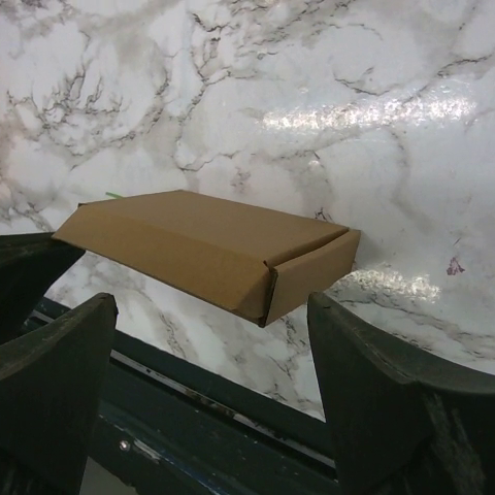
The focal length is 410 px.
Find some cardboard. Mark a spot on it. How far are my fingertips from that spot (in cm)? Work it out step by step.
Where the fingertips would meet: at (210, 303), depth ≈ 14.9 cm
Cardboard: at (255, 262), depth ≈ 15.7 cm
Ahead = object depth - fingertip depth = 15.7 - 14.9 = 0.8 cm
Right of the fingertips ≈ 1.7 cm
Down from the fingertips ≈ -1.5 cm
Distance = √(ahead² + right² + down²) = √(0.8² + 1.7² + (-1.5)²) = 2.4 cm
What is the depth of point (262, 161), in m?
0.244
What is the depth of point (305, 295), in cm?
18.0
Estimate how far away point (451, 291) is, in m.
0.190
